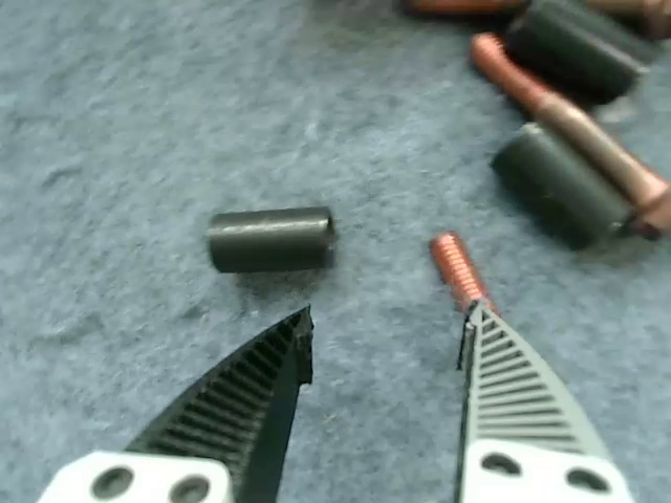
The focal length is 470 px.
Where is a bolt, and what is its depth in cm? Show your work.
Position in the image: (458, 272)
Edges: (439, 234), (472, 301)
Size in the image = √((472 − 439)² + (301 − 234)²) = 75 px
Physical size ≈ 2.1 cm
Distance from the camera = focal length × physical size ÷ size in the image = 470 × 2.1 ÷ 75 = 13.2 cm
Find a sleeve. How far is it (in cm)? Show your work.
Position in the image: (271, 239)
Edges: (269, 209), (273, 270)
Size in the image = √((273 − 269)² + (270 − 209)²) = 61 px
Physical size ≈ 1.7 cm
Distance from the camera = focal length × physical size ÷ size in the image = 470 × 1.7 ÷ 61 = 13.1 cm
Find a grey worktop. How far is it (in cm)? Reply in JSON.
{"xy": [127, 126], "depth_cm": 16.1}
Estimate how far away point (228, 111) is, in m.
0.155
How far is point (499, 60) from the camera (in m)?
0.135
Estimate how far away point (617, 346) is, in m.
0.127
